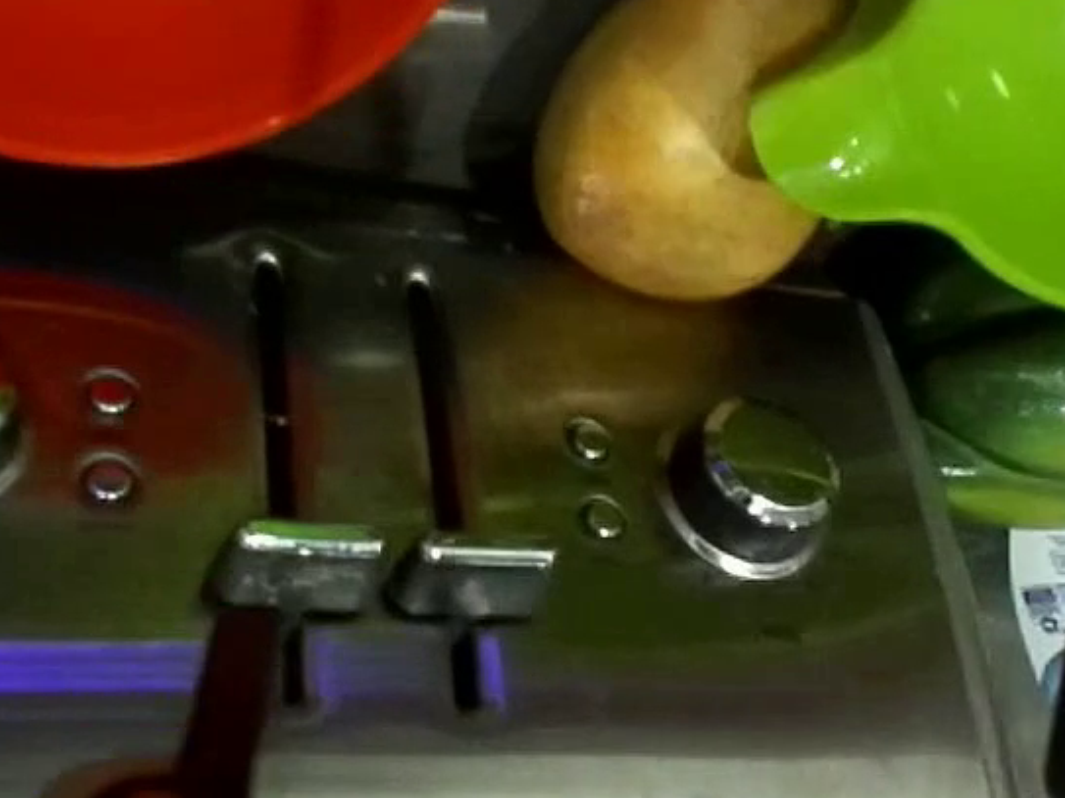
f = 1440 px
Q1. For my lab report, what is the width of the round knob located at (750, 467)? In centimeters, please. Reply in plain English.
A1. The real width of the round knob located at (750, 467) is roughly 3.3 centimeters.

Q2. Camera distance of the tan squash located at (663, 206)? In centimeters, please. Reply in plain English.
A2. Along the camera's viewing axis, the tan squash located at (663, 206) is 28.5 centimeters out.

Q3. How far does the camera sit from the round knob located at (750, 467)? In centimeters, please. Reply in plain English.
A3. From the viewpoint of this photo, the round knob located at (750, 467) is 28.8 centimeters away.

